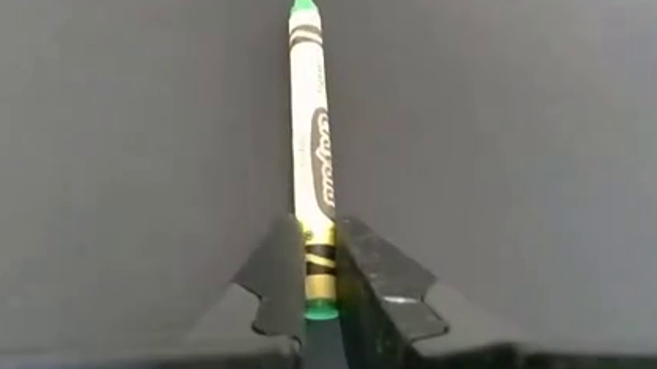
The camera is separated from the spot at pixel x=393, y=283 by eighty millimetres.
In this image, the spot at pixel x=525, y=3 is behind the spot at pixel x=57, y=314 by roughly sixty-three millimetres.
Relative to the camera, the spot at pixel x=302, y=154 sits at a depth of one hundred fifteen millimetres.
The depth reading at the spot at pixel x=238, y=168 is one hundred twenty millimetres.
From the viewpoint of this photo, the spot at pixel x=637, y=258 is one hundred thirty-two millimetres away.
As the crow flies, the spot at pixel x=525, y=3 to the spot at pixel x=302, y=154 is ninety-five millimetres.
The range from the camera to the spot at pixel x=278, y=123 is one hundred twenty-eight millimetres.
